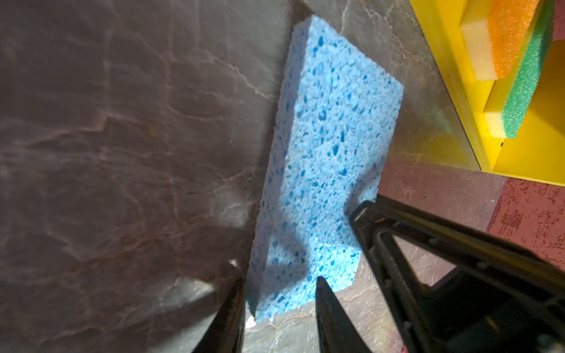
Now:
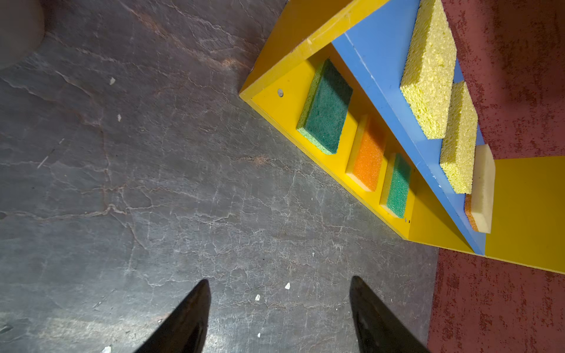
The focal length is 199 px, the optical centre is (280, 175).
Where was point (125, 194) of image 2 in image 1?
out of view
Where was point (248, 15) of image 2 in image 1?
out of view
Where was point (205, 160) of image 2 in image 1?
out of view
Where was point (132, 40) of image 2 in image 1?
out of view
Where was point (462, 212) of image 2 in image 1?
out of view
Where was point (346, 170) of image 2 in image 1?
[465, 17]
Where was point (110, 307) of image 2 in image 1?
out of view
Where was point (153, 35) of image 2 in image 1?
out of view
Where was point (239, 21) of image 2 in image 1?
out of view
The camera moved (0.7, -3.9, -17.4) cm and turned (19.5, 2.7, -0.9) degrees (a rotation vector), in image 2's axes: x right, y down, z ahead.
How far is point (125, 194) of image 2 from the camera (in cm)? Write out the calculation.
Same point in image 1: out of view, so can't triangulate
Depth by eye: about 17.4 cm
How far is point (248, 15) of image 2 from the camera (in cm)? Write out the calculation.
Same point in image 1: out of view, so can't triangulate
Depth by eye: about 25.2 cm
